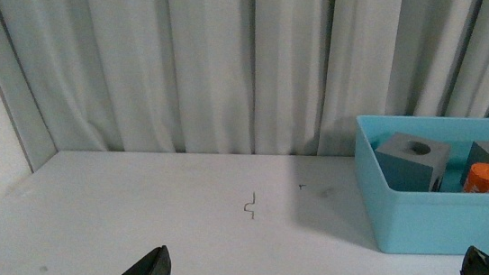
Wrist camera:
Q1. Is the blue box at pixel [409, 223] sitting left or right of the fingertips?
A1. right

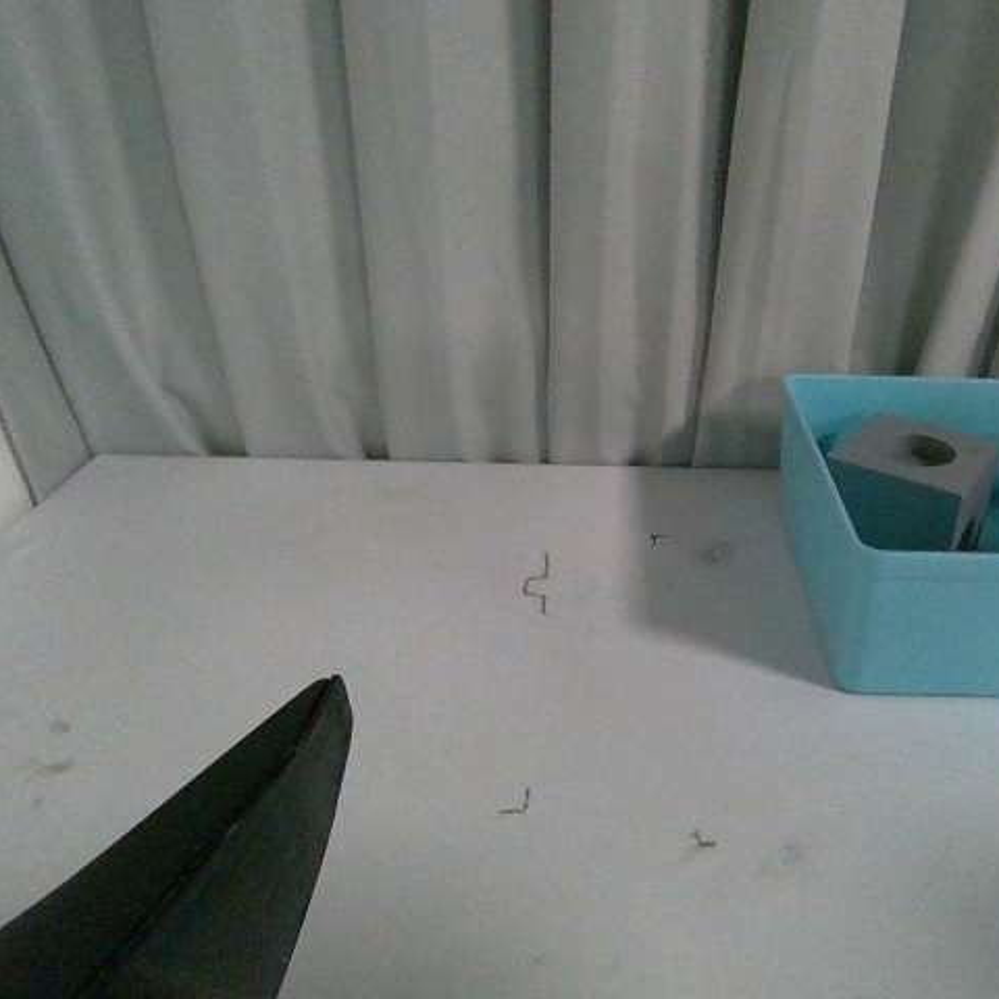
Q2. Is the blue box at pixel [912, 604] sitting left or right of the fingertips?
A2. right

